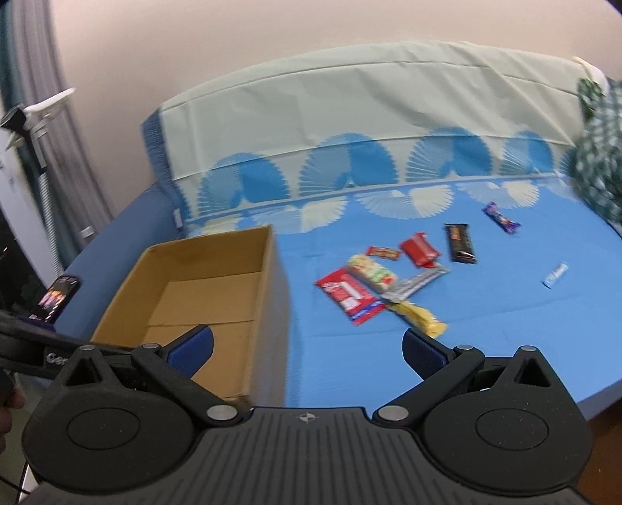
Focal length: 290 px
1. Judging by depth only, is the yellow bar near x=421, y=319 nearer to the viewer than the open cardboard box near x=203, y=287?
Yes.
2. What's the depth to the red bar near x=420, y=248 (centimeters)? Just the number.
57.1
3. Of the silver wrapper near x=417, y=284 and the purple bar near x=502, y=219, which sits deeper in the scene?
purple bar
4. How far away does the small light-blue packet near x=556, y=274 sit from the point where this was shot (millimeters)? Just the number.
431
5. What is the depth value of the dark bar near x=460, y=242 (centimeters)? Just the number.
55.7
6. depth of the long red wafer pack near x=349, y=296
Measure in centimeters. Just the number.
51.7
